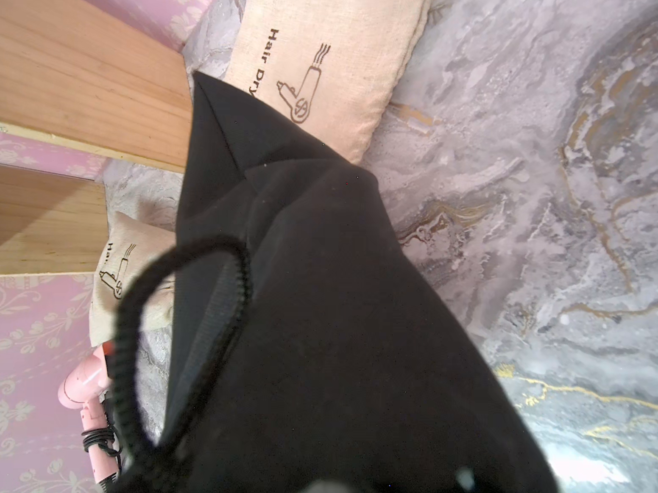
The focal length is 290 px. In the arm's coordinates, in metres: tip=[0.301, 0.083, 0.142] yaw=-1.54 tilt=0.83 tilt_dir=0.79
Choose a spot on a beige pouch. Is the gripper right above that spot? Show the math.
Beige pouch: pixel (321, 52)
Where the gripper would land: (442, 337)
Offset right in the picture ≈ -0.100 m
Offset up in the picture ≈ 0.238 m
Picture right, in the arm's axes = (cos(yaw), sin(yaw)) = (cos(-1.54), sin(-1.54)) = (0.031, -1.000)
Picture up, in the arm's axes = (-sin(yaw), cos(yaw)) = (1.000, 0.031)
Move = offset right × picture right + offset up × picture up = -0.100 × (0.031, -1.000) + 0.238 × (1.000, 0.031) = (0.235, 0.107) m
Target = tip + move = (0.301, 0.083) + (0.235, 0.107) = (0.536, 0.190) m
Distance to move = √(0.235² + 0.107²) = 0.258 m
Lined up (within 0.02 m)? 0.258 ≥ 0.02, so no
